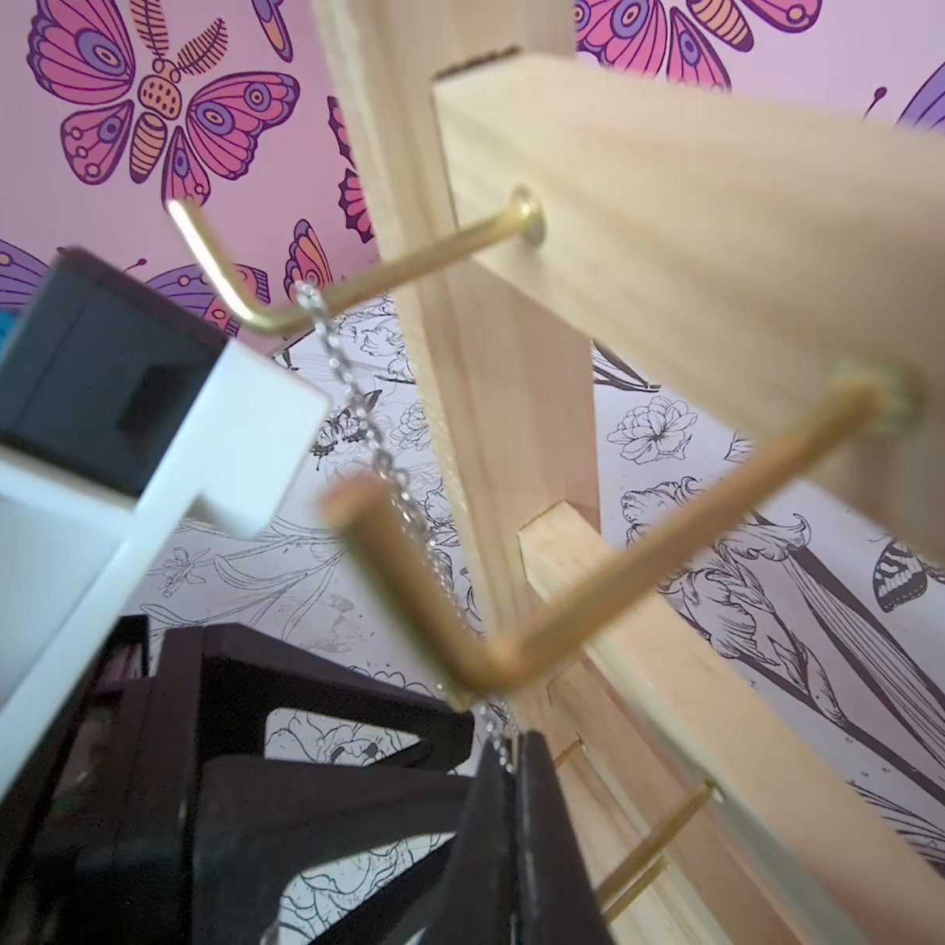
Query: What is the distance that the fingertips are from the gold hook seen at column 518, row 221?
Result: 8.6 cm.
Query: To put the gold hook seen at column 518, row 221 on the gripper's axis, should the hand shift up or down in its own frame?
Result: Up.
